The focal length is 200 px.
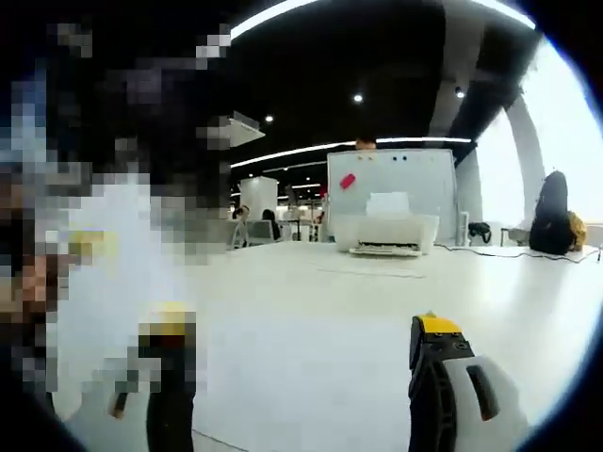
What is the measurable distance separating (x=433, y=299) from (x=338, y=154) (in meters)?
1.222

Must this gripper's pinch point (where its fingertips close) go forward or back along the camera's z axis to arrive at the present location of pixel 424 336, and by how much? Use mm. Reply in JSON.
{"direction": "back", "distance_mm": 53}

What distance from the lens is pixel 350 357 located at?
15.2cm

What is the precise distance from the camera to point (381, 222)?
2.278 feet

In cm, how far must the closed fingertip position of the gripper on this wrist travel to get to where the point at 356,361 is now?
7.6

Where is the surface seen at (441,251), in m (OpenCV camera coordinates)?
(0.590, 0.096, 0.688)

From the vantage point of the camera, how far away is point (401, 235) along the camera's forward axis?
2.237 feet

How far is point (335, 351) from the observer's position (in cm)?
16.3

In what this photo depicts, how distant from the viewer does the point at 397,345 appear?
0.160 metres

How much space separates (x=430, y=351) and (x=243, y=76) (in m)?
3.000

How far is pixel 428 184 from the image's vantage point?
3.451 feet

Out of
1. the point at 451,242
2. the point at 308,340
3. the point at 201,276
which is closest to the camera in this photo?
the point at 308,340

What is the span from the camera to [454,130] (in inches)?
109.37

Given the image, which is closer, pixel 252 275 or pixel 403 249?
pixel 252 275

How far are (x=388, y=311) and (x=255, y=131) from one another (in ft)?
11.345

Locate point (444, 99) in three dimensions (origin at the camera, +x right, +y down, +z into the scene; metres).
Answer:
(2.255, -2.066, 2.015)

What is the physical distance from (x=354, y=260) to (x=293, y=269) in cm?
21.6

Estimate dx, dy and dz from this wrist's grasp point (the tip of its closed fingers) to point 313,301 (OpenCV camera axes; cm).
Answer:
(0.6, 5.9, 16.9)

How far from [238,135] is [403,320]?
11.864 feet

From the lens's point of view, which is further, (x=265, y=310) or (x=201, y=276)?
(x=201, y=276)

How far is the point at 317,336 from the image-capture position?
0.194 metres

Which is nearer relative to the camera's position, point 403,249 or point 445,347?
point 445,347

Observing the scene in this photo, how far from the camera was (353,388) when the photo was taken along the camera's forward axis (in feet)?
0.357

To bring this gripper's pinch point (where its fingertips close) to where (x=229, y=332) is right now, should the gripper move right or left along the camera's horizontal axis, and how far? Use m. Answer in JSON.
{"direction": "left", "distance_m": 0.093}

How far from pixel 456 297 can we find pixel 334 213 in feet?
3.651

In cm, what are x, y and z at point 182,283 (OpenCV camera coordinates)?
(-25.0, 11.4, 34.8)

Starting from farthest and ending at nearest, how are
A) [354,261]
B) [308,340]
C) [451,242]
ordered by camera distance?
[451,242] > [354,261] > [308,340]
